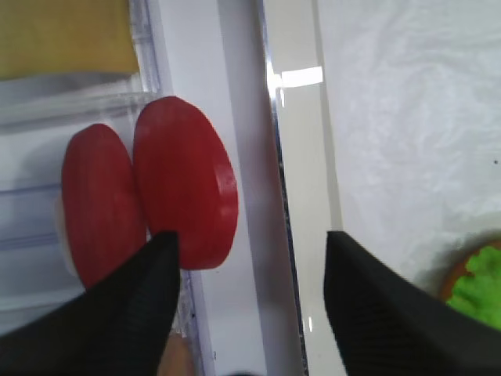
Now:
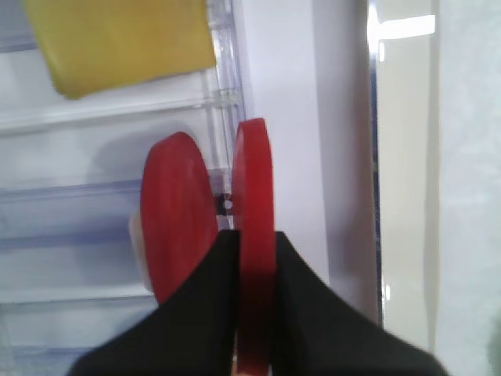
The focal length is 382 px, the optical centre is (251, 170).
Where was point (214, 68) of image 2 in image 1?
[137, 74]
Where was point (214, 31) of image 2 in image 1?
[137, 45]
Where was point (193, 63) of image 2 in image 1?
[115, 65]
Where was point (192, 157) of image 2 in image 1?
[118, 150]
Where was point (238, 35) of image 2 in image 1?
[158, 45]
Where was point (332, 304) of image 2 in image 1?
on the gripper
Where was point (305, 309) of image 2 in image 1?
on the gripper
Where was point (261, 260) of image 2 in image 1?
moved
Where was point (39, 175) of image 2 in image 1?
out of view
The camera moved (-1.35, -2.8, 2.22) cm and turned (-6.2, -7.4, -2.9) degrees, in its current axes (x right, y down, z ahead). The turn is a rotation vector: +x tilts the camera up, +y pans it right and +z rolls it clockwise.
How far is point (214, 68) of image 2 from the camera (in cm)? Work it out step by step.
Match in image 1: (137, 74)
Lens distortion: small
With the camera's turn undone = (137, 74) rotated by (6.2, 7.4, 2.9) degrees = (192, 28)
Disparity in y = 28 - 68 = -40 px
Pixels from centre = 28 - 170 = -142 px
Depth = (focal length * move down - pixels from centre * move ahead) / disparity = (382 * (-2.8) - (-142) * 2.22) / (-40) = (-1069.6 - (-315.24)) / (-40) = -754.36 / (-40) = 18.9 cm
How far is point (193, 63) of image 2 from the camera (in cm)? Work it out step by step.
Match in image 1: (115, 65)
Lens distortion: small
With the camera's turn undone = (115, 65) rotated by (6.2, 7.4, 2.9) degrees = (171, 18)
Disparity in y = 18 - 63 = -45 px
Pixels from centre = 18 - 170 = -152 px
Depth = (focal length * move down - pixels from centre * move ahead) / disparity = (382 * (-2.8) - (-152) * 2.22) / (-45) = (-1069.6 - (-337.44)) / (-45) = -732.16 / (-45) = 16.3 cm
